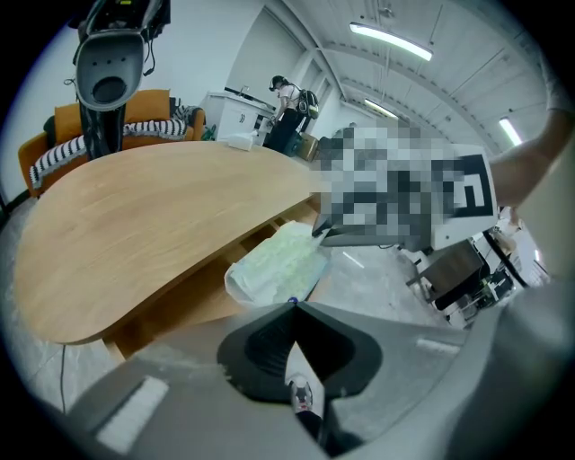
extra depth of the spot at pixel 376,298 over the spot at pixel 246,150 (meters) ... 0.372
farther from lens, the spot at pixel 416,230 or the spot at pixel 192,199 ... spot at pixel 192,199
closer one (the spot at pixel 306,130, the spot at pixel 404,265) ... spot at pixel 404,265
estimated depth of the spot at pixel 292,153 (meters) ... 2.948
